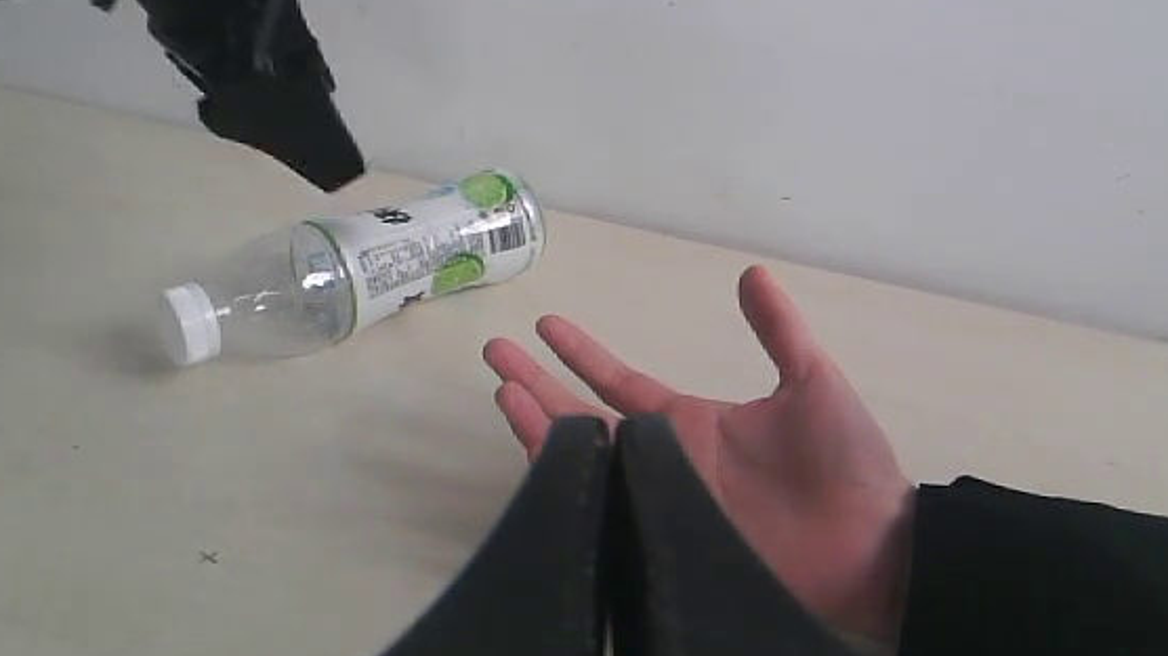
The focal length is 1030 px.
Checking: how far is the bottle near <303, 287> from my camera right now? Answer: 57.0 cm.
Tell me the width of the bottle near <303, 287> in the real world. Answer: 6.2 cm.
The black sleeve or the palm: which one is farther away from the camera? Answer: The palm.
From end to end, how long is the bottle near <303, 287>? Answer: 22.1 cm.
